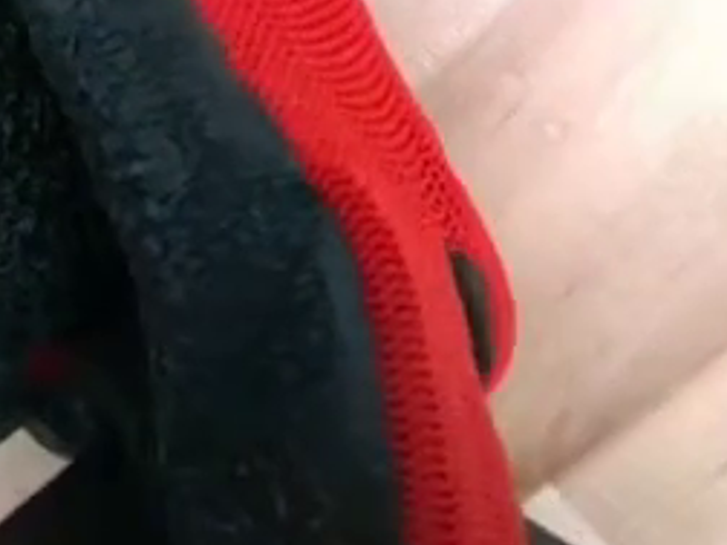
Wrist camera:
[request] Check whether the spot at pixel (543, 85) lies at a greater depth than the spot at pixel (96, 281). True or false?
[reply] true
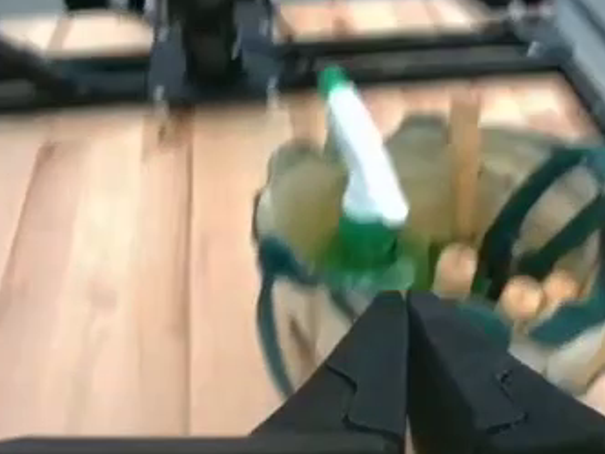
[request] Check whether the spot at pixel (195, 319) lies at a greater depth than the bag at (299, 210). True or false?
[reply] true
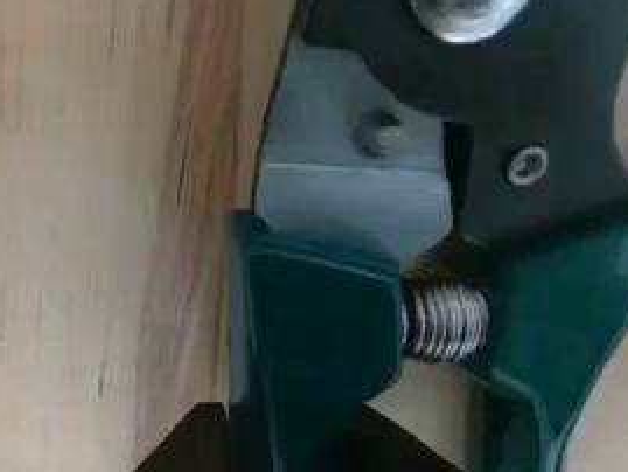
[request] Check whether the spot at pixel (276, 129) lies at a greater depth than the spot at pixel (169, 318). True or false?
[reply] false
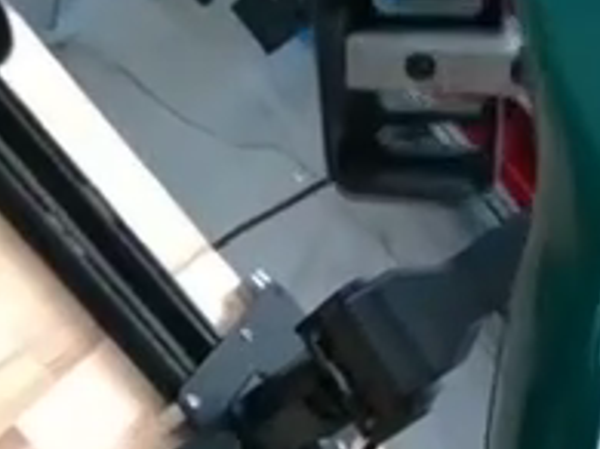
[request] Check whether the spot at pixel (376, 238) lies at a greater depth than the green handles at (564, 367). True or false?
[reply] true
